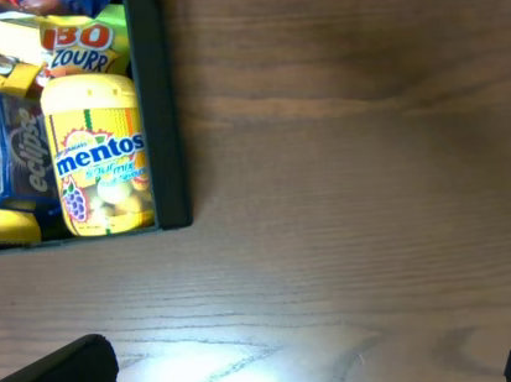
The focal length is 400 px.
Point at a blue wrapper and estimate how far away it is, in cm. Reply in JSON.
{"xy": [20, 173], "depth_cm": 24.9}
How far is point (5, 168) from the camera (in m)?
0.24
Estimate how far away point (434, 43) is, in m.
0.33
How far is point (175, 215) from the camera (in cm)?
27.7
